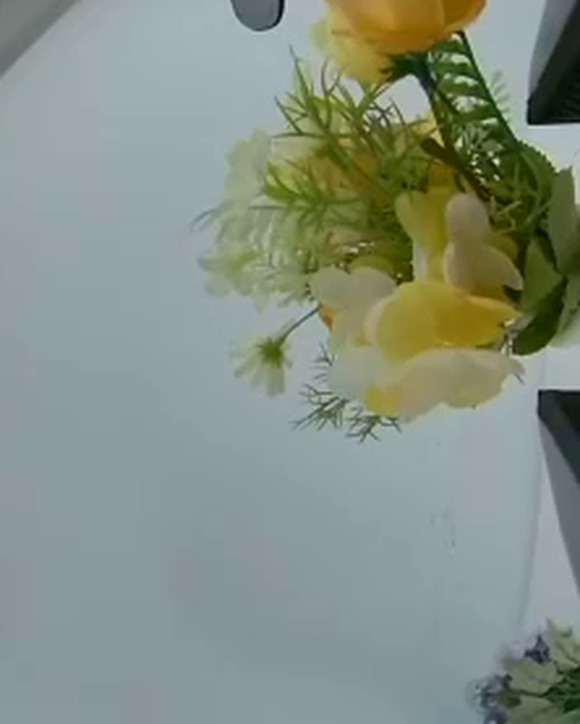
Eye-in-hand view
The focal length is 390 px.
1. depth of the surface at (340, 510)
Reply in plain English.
The surface at (340, 510) sits 57.4 cm from the camera.
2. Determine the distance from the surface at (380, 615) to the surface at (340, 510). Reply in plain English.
Between the surface at (380, 615) and the surface at (340, 510), the distance is 15.9 cm.
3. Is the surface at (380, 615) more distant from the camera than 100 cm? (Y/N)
N
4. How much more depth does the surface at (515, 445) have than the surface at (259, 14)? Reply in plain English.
From the viewpoint, the surface at (515, 445) is farther than the surface at (259, 14) by approximately 38.3 cm.
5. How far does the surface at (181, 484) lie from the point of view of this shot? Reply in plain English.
The distance from the camera to the surface at (181, 484) comes out to 62.0 cm.
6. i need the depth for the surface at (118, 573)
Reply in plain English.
The surface at (118, 573) lies at roughly 60.0 cm from the camera.
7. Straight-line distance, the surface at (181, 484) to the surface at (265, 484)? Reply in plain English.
The 3D distance between the surface at (181, 484) and the surface at (265, 484) comes to 13.1 cm.
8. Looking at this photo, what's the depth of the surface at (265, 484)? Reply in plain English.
The surface at (265, 484) appears at a camera distance of 60.1 cm.
